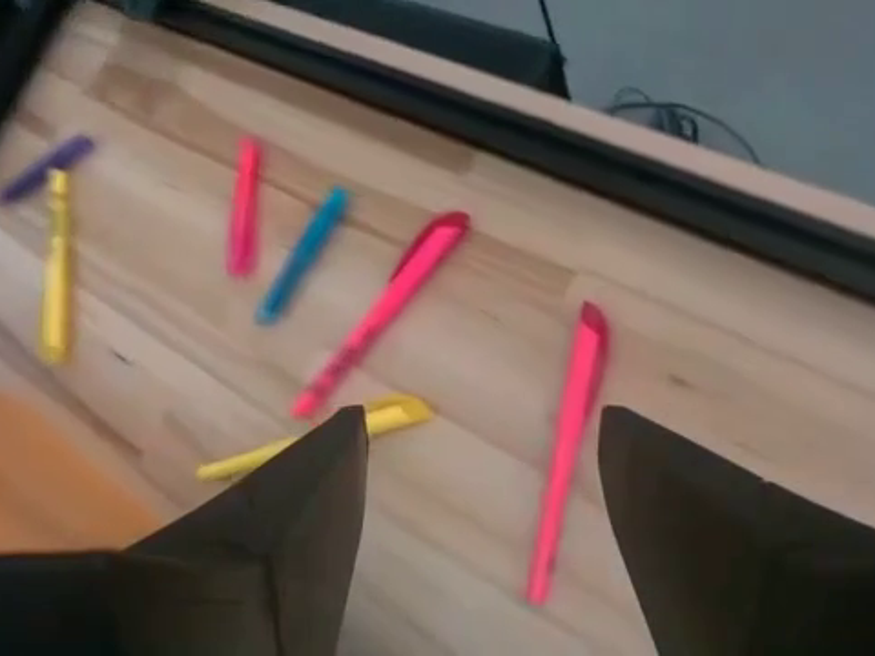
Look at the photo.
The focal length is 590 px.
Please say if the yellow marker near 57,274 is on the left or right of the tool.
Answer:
The yellow marker near 57,274 lies to the gripper's left.
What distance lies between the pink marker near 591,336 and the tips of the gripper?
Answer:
Measured from the fingertips, the pink marker near 591,336 is 17.6 cm away.
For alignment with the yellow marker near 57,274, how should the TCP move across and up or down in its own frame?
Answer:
The sideways and vertical offset from the gripper's axis to the yellow marker near 57,274 is 25.7 cm to the left and 4.4 cm down.
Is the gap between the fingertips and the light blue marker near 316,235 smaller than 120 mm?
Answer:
no
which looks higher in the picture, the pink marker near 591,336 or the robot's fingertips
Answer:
The pink marker near 591,336 is higher in the picture.
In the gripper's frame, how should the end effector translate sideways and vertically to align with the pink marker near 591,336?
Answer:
In the gripper's frame, pointing the fingers straight at the pink marker near 591,336 calls for a shift of 6.4 cm to the right and 4.1 cm down.
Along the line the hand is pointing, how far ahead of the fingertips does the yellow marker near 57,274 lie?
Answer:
Projected onto the approach axis, the distance from the fingertips to the yellow marker near 57,274 comes to 27.9 cm.
